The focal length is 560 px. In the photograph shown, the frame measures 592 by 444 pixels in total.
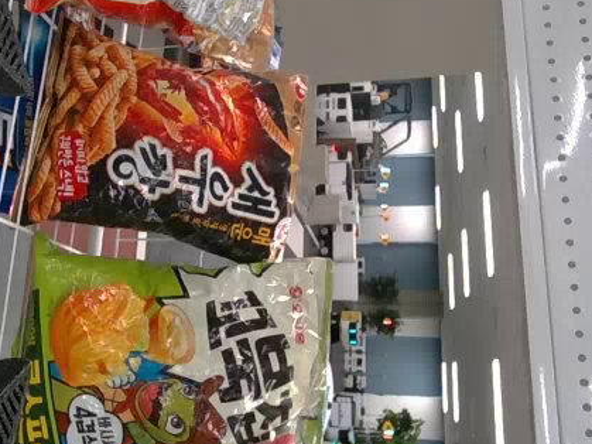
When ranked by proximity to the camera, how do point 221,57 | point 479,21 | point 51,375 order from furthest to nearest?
point 479,21 > point 221,57 > point 51,375

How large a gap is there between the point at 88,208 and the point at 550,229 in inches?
12.95

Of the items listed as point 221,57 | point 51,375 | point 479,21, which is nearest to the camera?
point 51,375

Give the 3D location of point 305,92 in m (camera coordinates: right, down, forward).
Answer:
(0.008, -0.109, 0.471)

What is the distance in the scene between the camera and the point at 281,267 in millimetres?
420

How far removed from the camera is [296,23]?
213.1cm

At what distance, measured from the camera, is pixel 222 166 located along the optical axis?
0.412m

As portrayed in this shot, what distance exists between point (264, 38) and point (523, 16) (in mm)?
215

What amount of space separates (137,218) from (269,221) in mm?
101

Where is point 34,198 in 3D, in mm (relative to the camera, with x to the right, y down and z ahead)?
(-180, -16, 369)

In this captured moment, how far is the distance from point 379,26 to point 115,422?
204.0cm

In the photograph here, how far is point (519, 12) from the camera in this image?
1.515 ft

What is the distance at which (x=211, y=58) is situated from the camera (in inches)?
19.00

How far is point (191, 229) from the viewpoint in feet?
1.324

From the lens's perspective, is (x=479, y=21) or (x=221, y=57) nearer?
(x=221, y=57)

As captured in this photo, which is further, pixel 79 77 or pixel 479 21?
pixel 479 21

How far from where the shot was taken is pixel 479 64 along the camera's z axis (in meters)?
2.380

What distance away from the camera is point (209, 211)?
403 mm

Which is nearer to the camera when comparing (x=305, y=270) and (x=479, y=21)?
(x=305, y=270)

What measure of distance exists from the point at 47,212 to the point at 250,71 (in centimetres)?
19.3

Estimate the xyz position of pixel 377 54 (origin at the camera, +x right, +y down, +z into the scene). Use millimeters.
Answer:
(330, -686, 2311)

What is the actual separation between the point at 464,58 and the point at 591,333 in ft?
6.990

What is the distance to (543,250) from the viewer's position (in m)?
0.414
